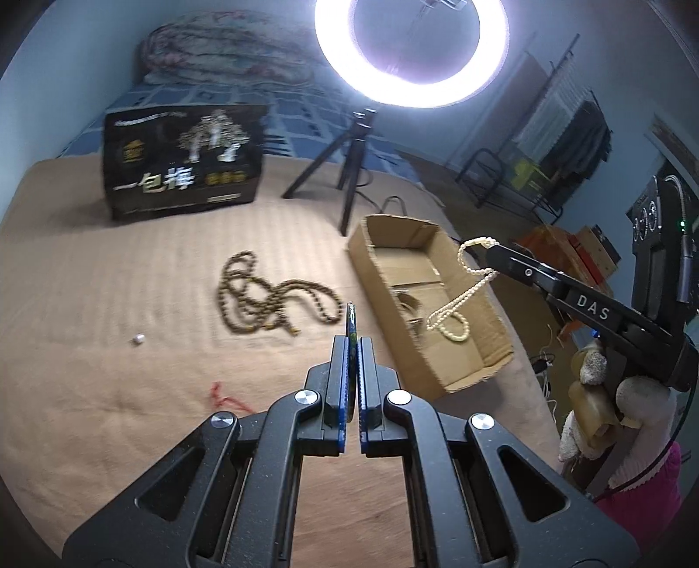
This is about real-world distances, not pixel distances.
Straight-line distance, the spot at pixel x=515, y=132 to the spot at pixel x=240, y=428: 2.1 m.
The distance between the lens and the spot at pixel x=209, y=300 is 0.3 m.
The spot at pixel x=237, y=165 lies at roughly 0.3 m from the camera.
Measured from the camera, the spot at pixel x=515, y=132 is 1.4 m away.
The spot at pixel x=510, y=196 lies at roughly 2.3 m from the camera.
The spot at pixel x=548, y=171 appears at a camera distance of 1.8 m.
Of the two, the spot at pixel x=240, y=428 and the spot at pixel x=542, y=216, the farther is the spot at pixel x=542, y=216.
